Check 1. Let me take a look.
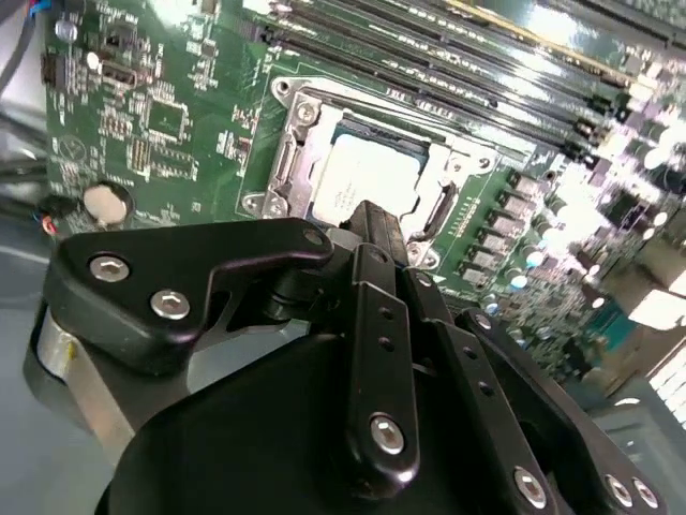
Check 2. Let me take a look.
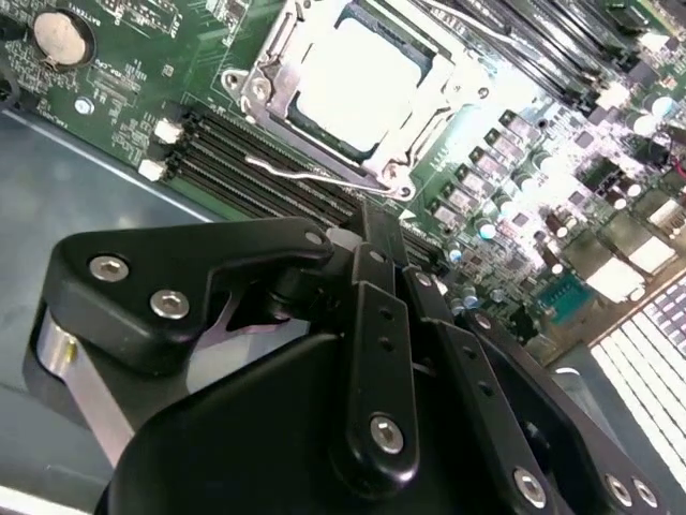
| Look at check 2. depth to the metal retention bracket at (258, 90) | 183mm |
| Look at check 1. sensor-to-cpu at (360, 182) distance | 190mm |
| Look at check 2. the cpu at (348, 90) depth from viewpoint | 179mm |
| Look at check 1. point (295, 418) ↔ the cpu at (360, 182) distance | 136mm |
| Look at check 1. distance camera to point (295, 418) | 69mm |
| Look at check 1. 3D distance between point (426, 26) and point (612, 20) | 68mm |
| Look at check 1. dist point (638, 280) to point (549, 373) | 84mm |
